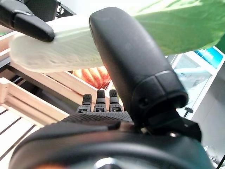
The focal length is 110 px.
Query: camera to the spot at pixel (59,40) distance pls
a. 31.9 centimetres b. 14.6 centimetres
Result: b.
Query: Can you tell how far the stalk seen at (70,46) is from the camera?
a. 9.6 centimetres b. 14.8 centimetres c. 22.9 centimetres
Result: b.
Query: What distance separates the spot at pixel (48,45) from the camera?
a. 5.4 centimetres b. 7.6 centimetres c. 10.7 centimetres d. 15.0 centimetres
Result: d.
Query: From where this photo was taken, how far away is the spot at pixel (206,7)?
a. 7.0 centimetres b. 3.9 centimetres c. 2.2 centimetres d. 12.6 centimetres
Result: d.
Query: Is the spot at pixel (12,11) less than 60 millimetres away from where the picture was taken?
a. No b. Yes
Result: a.
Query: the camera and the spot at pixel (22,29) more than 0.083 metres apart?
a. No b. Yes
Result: b.
